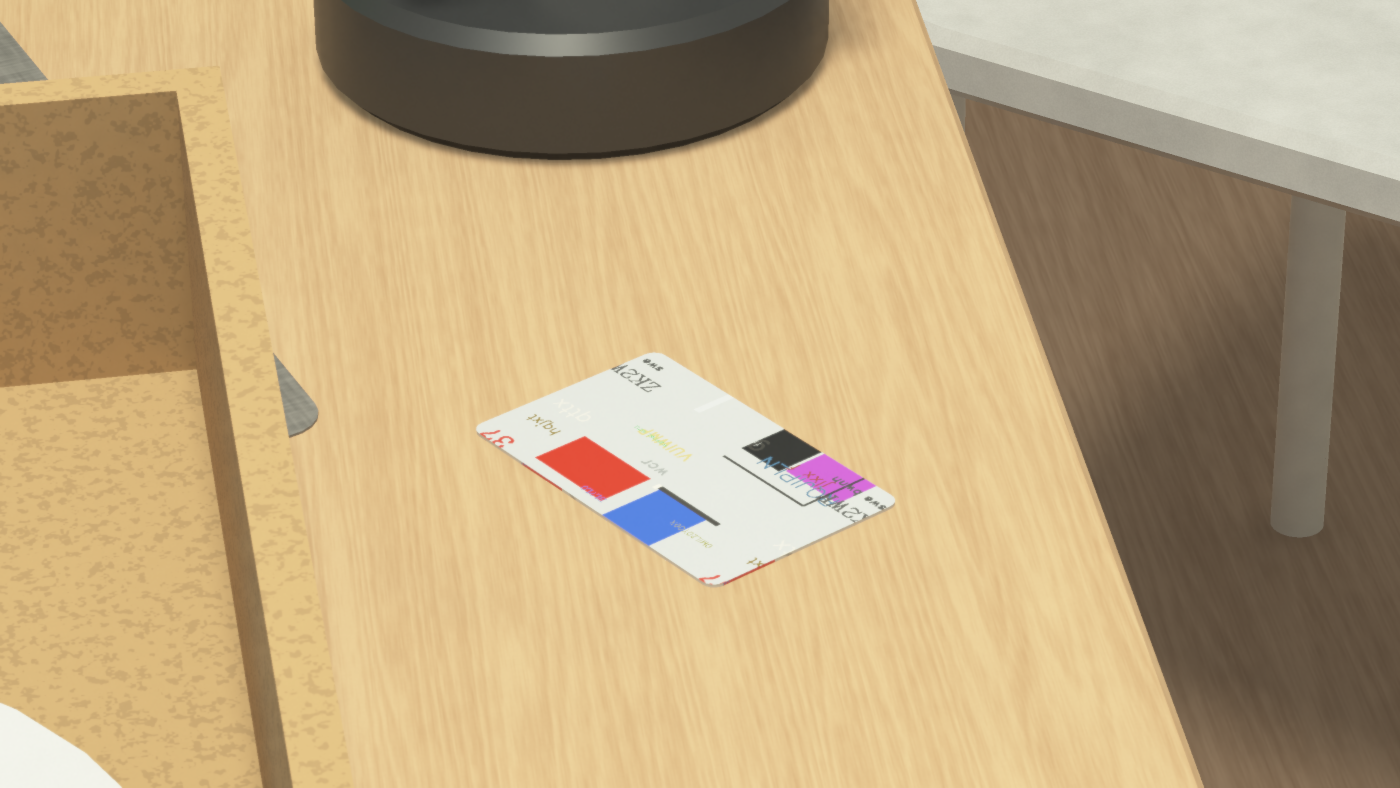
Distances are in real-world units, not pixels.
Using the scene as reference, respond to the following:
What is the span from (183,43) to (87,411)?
0.192 m

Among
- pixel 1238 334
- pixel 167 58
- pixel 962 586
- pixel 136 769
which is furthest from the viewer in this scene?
pixel 1238 334

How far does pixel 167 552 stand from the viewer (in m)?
1.019

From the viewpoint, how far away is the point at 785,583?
1013 millimetres

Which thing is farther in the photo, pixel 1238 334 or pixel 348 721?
pixel 1238 334

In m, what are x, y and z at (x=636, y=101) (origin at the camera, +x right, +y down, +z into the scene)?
(-0.016, -0.072, 1.169)

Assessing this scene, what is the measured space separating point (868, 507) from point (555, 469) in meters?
0.071

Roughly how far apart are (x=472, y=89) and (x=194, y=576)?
202mm

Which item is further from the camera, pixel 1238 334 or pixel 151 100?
pixel 1238 334

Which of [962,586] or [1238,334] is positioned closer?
[962,586]

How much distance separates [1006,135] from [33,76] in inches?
66.54

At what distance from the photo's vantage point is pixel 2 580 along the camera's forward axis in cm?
101.0

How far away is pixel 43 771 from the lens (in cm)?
92.3

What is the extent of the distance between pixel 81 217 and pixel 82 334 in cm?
3.0

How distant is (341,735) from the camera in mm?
835

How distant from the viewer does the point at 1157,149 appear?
1.927 m

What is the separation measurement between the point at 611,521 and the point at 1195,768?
0.493 ft

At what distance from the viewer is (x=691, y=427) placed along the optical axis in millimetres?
1067

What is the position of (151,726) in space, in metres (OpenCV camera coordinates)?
(-0.112, 0.068, 0.963)

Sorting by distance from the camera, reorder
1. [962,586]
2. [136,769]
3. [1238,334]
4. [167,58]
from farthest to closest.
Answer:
1. [1238,334]
2. [167,58]
3. [962,586]
4. [136,769]

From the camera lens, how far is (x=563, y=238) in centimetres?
114.5

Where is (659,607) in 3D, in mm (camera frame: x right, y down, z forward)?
(-9, 45, 1006)

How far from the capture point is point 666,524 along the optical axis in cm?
103.2
